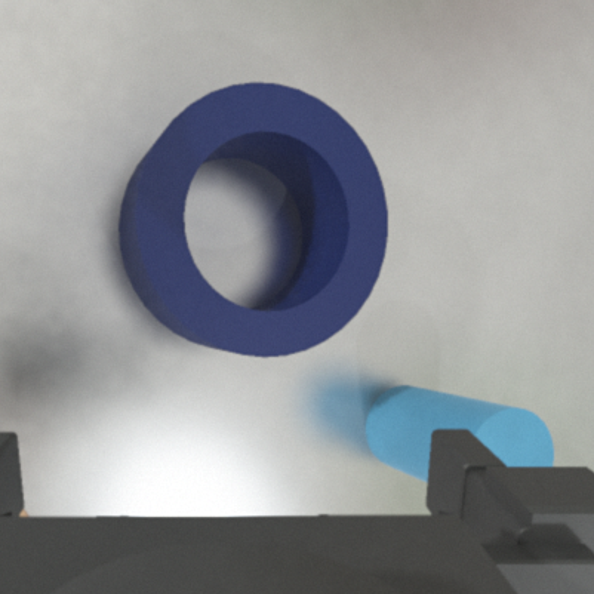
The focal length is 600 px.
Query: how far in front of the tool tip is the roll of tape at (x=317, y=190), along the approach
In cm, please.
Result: 15.5
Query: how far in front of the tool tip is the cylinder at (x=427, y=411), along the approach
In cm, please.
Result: 13.8
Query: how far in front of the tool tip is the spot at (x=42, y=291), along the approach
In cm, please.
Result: 13.4
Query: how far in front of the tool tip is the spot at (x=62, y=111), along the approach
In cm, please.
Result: 15.2
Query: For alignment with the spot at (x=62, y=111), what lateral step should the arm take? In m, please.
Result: left by 0.073
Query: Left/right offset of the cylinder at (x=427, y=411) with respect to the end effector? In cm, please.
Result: right by 10.0
